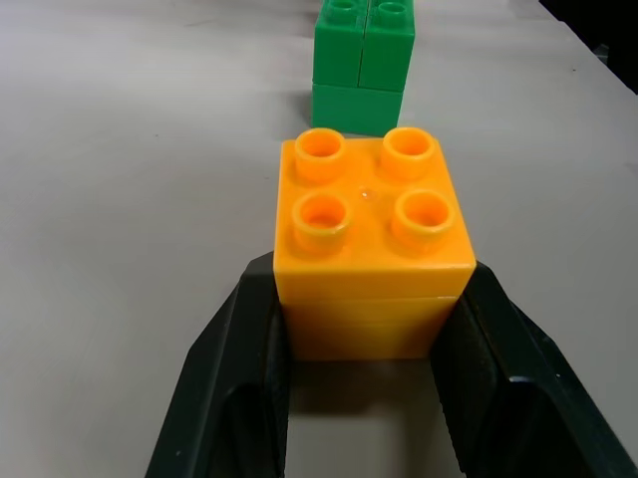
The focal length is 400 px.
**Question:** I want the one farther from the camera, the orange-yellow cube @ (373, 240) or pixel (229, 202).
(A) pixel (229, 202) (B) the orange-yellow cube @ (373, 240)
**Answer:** A

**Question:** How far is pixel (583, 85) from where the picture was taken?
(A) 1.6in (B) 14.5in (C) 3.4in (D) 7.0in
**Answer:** D

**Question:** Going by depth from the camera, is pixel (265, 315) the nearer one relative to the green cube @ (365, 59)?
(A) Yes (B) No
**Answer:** A

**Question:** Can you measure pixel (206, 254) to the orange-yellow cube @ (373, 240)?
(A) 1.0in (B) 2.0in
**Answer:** B

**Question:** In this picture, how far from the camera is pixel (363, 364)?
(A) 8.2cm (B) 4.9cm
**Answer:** A

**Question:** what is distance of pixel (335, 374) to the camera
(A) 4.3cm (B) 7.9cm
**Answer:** B

